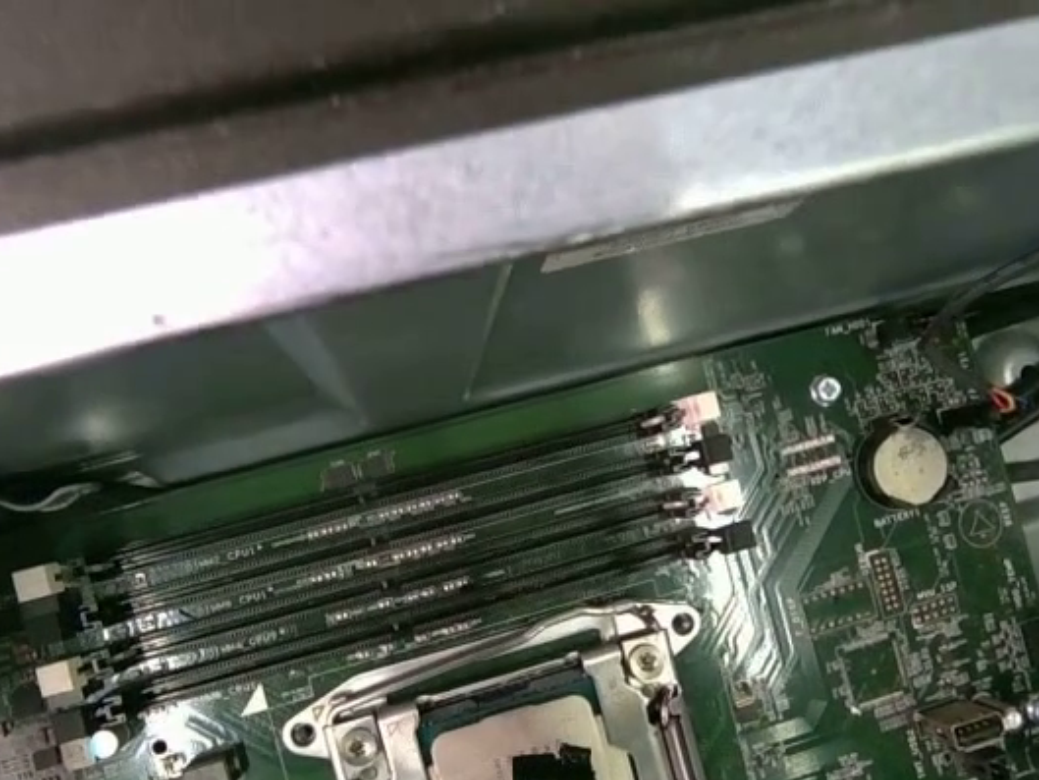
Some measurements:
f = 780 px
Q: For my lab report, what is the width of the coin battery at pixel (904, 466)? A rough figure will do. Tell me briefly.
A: The coin battery at pixel (904, 466): about 23 mm.
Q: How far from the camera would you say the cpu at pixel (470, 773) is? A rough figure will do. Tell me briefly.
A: 178 mm.
